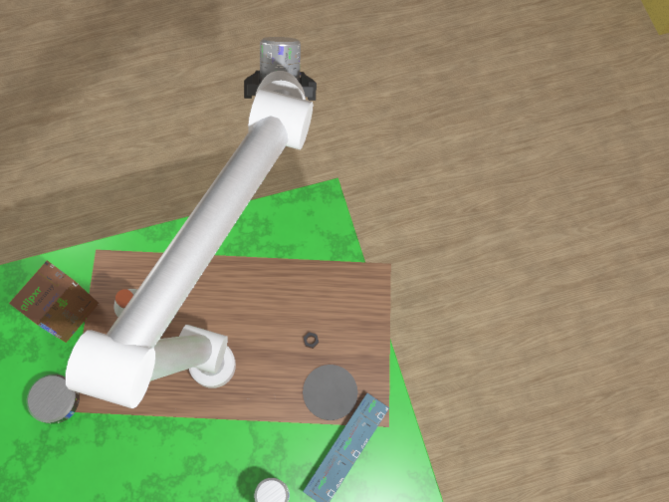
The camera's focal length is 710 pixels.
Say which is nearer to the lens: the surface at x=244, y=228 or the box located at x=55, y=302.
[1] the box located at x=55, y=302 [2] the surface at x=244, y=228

[1]

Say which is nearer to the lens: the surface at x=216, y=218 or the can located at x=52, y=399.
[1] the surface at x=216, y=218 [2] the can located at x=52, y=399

[1]

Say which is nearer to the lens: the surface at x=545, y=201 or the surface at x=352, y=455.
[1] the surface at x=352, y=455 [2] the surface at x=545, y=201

[1]

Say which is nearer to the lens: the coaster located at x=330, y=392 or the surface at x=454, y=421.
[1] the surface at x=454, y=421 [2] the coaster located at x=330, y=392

[2]

